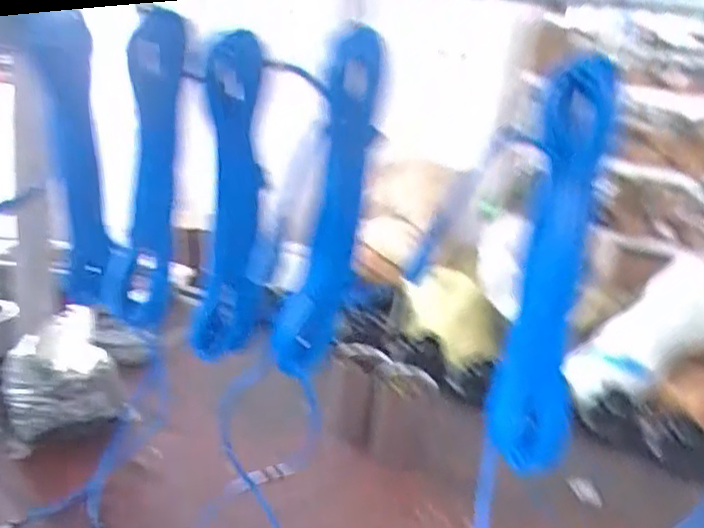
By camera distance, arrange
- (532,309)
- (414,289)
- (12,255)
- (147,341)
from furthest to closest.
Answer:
1. (414,289)
2. (12,255)
3. (147,341)
4. (532,309)

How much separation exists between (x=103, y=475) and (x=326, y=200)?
592 millimetres

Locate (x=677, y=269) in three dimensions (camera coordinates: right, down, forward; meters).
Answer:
(1.098, 0.018, 2.484)

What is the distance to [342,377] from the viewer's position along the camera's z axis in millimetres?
1226

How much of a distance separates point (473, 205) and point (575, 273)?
6.510ft

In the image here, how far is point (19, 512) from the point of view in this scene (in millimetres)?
994

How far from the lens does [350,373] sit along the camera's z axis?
1.235 metres

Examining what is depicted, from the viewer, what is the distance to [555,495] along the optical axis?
1061 mm

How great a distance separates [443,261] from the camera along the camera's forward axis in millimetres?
2876

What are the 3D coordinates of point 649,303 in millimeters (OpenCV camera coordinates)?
(1030, 137, 2549)

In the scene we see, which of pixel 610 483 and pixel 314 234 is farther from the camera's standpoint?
pixel 610 483

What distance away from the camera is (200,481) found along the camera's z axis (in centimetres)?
112.5

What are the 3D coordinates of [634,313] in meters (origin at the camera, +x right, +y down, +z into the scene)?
(0.992, 0.174, 2.586)

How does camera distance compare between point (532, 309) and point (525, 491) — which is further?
point (525, 491)

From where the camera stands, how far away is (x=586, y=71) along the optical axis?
1.856 ft

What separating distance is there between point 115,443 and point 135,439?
0.030 m

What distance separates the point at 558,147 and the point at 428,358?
908 millimetres

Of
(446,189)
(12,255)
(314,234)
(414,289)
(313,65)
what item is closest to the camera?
(314,234)

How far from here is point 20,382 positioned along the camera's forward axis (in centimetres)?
109.3

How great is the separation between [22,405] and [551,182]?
33.94 inches

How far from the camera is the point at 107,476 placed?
106.0 cm

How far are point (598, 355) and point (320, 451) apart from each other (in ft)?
5.981

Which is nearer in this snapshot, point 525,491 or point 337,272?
point 337,272
